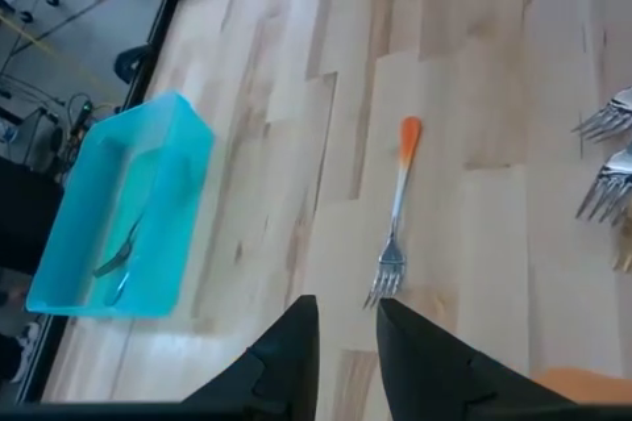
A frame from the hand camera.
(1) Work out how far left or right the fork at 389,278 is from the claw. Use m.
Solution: Right by 0.050 meters.
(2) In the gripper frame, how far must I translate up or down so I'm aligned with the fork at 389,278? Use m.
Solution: Down by 0.083 meters.
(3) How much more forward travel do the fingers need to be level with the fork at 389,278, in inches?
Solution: 7.9 inches.
